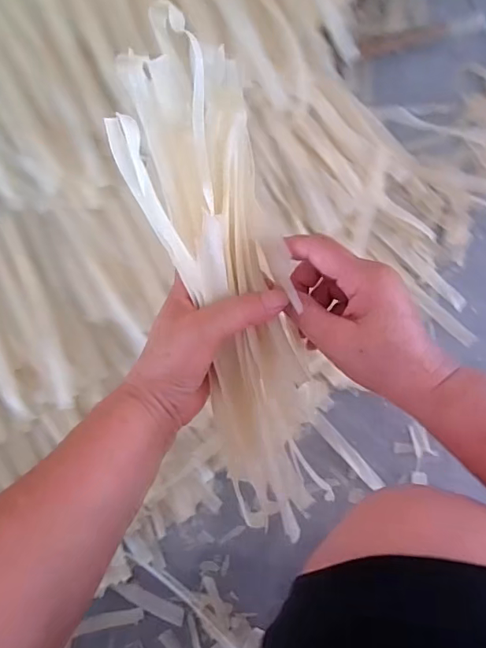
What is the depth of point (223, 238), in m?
0.311
